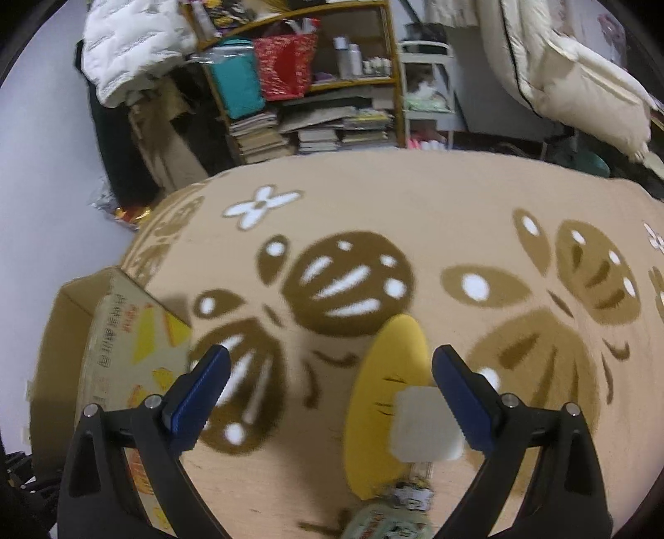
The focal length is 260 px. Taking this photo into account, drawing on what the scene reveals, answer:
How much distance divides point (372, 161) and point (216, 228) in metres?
0.243

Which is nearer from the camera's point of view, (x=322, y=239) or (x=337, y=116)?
(x=322, y=239)

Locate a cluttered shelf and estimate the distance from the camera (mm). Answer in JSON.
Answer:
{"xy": [316, 87], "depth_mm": 751}

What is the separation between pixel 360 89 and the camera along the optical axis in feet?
2.613

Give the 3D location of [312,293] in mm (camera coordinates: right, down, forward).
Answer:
(-18, 17, 230)

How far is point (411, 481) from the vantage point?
0.127 metres

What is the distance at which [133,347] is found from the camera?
144 millimetres

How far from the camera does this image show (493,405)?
6.2cm

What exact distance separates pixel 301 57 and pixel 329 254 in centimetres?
78.1

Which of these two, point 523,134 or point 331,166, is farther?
point 523,134

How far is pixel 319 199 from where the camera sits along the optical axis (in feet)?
1.011

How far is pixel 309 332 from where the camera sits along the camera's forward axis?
0.211 metres

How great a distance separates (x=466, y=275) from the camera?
0.699ft

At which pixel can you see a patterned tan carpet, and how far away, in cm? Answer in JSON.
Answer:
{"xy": [415, 199], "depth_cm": 28.4}

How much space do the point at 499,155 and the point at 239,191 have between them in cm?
43.8

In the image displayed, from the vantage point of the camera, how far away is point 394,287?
0.722 feet

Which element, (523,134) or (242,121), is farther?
(523,134)

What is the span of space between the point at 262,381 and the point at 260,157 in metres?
0.999

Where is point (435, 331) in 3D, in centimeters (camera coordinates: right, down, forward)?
(8.2, 4.5, 19.0)
